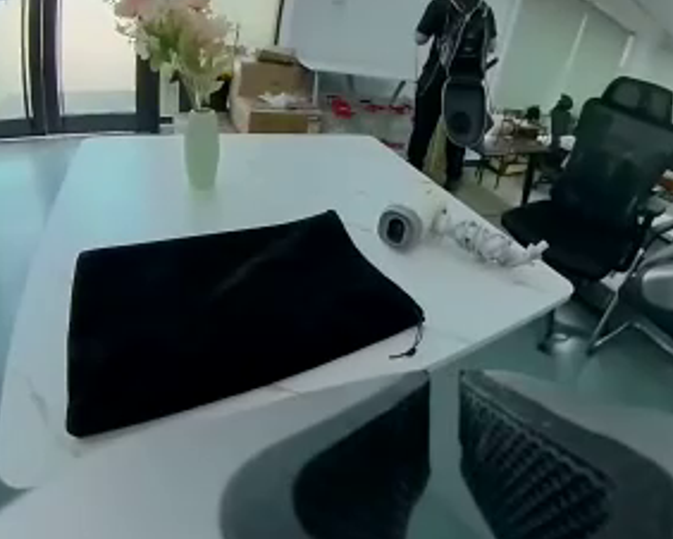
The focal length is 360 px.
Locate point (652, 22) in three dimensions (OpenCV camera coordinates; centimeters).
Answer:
(425.7, -338.6, 296.6)

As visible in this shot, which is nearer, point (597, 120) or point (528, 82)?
point (597, 120)

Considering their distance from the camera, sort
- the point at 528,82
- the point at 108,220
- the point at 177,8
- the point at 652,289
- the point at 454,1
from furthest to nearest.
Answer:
the point at 528,82 > the point at 454,1 > the point at 108,220 > the point at 177,8 > the point at 652,289

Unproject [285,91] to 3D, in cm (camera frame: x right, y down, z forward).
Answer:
(-39.6, -118.2, 232.2)

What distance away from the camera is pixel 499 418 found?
8.6 centimetres

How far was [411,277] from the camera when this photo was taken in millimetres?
486

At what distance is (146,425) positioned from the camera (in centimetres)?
29.5

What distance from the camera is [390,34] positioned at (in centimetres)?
262.8

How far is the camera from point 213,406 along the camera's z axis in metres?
0.32

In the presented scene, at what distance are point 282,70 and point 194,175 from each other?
2.06m

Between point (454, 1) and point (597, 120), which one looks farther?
point (454, 1)

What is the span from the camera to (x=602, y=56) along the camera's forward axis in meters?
3.66

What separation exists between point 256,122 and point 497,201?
7.395ft

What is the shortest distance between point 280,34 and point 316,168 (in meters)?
2.45

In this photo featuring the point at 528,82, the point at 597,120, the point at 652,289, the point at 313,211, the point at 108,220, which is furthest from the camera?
the point at 528,82

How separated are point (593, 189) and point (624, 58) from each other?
4.63 m

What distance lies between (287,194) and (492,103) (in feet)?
12.77

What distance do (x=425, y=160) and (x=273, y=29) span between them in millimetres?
1637

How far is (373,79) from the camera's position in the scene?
2.49 m

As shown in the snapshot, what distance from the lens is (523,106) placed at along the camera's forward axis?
3.78m

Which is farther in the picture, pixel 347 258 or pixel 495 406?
pixel 347 258

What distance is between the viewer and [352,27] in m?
2.51

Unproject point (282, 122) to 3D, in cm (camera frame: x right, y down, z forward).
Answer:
(-35.6, -87.1, 212.6)
